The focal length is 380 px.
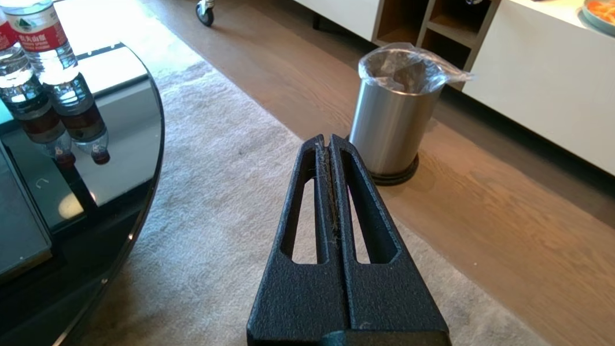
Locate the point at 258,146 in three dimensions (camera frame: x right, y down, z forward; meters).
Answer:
(-0.151, -0.080, 1.143)

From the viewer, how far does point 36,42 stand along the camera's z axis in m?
0.512

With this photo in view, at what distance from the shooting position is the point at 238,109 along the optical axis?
1.258 metres

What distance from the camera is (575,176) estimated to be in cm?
115.4

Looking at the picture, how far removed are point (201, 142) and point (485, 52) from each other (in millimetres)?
866

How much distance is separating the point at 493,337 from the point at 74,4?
6.667 feet

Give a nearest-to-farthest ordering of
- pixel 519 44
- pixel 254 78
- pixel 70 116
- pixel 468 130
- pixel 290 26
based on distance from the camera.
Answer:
pixel 70 116, pixel 519 44, pixel 468 130, pixel 254 78, pixel 290 26

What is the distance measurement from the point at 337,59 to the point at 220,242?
3.068 ft

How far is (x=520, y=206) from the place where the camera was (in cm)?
105.8

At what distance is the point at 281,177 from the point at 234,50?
71.6 centimetres

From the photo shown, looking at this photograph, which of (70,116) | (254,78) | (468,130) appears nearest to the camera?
(70,116)

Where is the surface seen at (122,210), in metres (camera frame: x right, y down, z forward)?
(-0.206, 0.042, 0.413)

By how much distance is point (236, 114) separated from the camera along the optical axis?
1.234 m

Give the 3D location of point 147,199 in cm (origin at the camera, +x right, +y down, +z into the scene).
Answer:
(-18.5, 3.1, 42.9)

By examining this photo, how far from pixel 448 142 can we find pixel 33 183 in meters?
1.102

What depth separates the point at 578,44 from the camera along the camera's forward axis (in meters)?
0.907

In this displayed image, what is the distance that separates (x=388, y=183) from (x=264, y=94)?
553mm

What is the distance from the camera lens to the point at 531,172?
115.3 centimetres

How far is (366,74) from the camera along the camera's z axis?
0.882 m

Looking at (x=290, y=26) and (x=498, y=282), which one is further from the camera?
(x=290, y=26)

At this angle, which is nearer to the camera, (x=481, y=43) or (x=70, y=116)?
(x=70, y=116)

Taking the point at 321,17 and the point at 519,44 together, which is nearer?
the point at 519,44

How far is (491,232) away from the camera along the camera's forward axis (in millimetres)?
993
